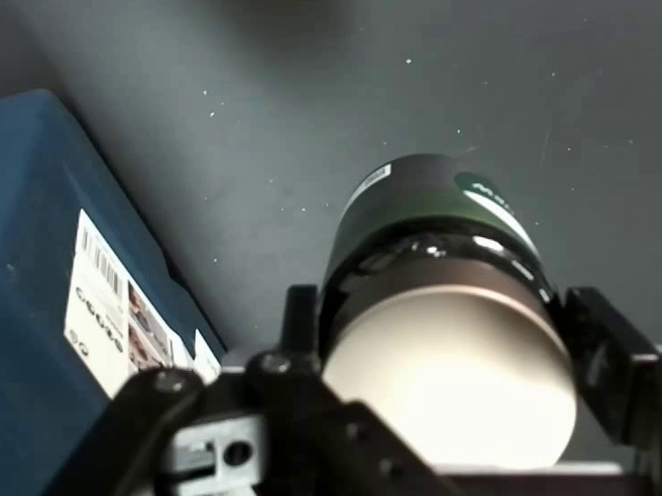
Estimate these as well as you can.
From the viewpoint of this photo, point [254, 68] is 38.1 cm away.
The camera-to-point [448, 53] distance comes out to 40.9 cm.
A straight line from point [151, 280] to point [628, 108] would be 34.7 cm long.
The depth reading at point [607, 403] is 14.6 cm.
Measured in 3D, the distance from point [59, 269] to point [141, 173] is 17.5 cm.
